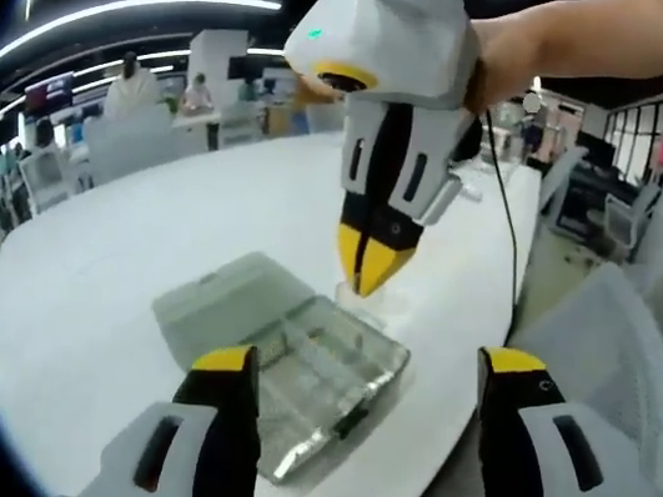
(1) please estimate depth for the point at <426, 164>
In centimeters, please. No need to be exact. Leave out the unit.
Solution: 12
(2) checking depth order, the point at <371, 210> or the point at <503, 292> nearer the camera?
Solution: point at <371, 210>
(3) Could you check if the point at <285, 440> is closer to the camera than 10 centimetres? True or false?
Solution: False
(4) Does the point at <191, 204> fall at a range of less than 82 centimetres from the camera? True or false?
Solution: True
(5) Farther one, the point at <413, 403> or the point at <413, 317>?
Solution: point at <413, 317>
